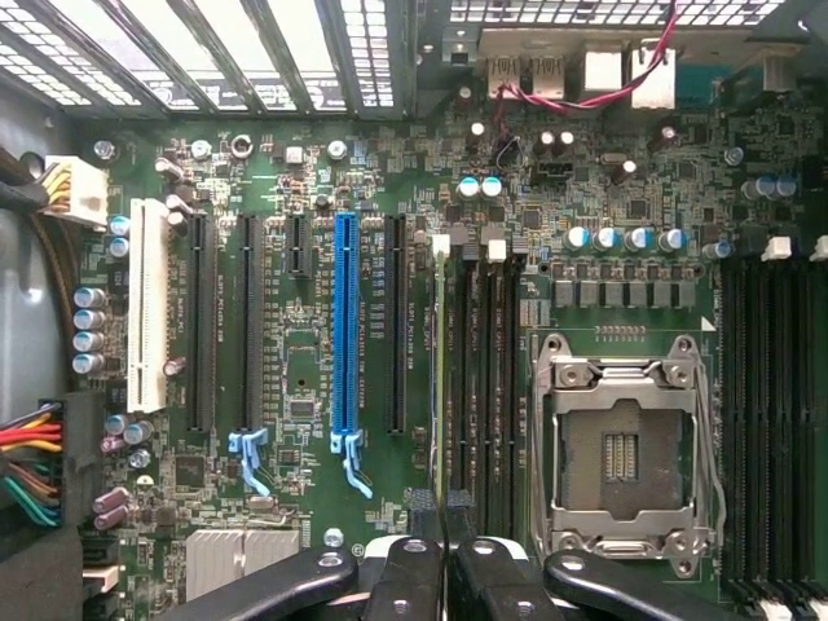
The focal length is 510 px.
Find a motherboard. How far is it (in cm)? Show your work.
Pixel: (536, 317)
Endpoints: (75, 366), (812, 344)
Size in pixels = sqrt((812 - 75)**2 + (366 - 344)**2) = 737 px
True size ~ 31.4 cm
Distance = focal length * true size / size in pixels = 510 * 31.4 / 737 = 21.7 cm
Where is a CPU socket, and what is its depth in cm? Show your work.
Pixel: (622, 427)
Endpoints: (532, 456), (710, 456)
Size in pixels = 710 - 532 = 178 px
True size ~ 7.8 cm
Distance = focal length * true size / size in pixels = 510 * 7.8 / 178 = 22.3 cm
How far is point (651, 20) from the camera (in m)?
0.181
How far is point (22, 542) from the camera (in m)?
0.177
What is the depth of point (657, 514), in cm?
21.4
